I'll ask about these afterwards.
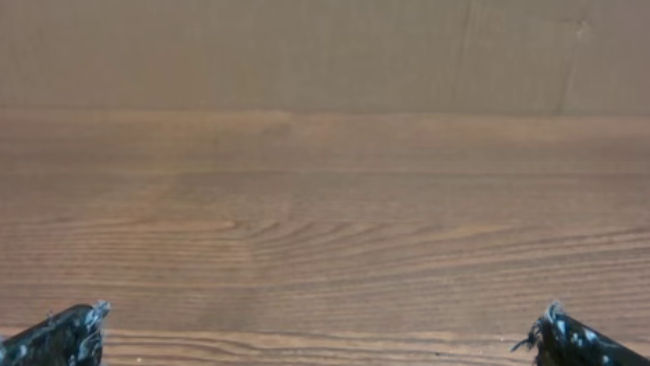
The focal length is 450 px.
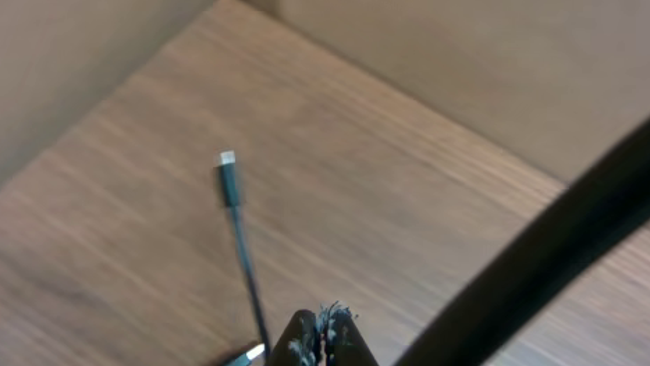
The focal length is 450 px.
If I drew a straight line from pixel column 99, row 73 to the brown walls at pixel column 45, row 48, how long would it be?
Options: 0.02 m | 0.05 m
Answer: 0.05 m
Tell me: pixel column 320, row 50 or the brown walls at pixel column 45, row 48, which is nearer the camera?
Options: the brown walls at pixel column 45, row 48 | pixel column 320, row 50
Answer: the brown walls at pixel column 45, row 48
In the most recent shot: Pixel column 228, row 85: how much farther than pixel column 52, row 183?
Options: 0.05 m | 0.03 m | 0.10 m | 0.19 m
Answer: 0.05 m
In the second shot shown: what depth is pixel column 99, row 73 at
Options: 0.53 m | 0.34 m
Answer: 0.34 m
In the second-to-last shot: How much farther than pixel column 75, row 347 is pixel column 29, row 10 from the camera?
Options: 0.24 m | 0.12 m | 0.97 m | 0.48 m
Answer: 0.48 m
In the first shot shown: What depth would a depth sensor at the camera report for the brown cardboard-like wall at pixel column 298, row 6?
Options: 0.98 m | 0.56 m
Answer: 0.56 m
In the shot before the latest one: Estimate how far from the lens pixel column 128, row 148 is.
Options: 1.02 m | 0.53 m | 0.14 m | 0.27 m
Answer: 0.53 m
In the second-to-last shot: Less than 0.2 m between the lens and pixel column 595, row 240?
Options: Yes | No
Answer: No
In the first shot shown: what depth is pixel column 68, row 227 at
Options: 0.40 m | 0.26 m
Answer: 0.40 m
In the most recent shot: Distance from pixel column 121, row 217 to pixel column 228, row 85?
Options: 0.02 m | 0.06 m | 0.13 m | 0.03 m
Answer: 0.13 m
